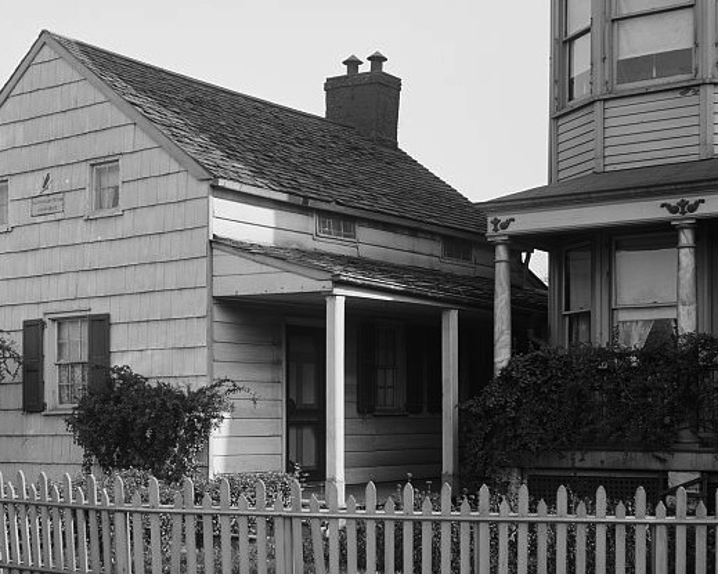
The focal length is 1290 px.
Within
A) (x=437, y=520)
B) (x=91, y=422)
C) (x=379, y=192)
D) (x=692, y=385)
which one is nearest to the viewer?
(x=437, y=520)

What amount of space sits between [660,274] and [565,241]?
1.54 meters

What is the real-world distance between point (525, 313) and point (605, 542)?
11935mm

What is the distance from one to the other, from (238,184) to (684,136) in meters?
5.64

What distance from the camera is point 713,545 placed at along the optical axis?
9.56 m

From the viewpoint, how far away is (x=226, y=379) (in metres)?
16.4

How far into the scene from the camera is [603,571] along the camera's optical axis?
30.0 feet

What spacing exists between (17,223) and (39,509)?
8.45 m

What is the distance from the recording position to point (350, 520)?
32.5 ft

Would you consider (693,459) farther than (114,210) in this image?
No

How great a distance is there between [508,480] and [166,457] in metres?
4.21

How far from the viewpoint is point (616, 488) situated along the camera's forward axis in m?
15.0

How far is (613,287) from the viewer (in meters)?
15.9

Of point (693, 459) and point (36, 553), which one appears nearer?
point (36, 553)

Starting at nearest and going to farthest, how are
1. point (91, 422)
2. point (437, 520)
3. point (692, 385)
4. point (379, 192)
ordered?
point (437, 520) → point (692, 385) → point (91, 422) → point (379, 192)

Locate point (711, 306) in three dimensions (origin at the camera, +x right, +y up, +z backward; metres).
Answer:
(4.14, -0.23, -15.09)

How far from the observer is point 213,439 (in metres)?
16.1

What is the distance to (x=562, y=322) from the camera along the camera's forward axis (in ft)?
55.1

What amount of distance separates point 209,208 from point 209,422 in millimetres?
2700

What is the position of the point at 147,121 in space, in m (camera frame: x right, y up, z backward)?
(-2.81, 2.20, -17.12)

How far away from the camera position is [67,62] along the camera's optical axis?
18370 millimetres

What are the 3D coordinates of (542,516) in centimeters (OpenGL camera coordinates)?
(132, -165, -930)

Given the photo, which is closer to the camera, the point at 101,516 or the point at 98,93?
the point at 101,516
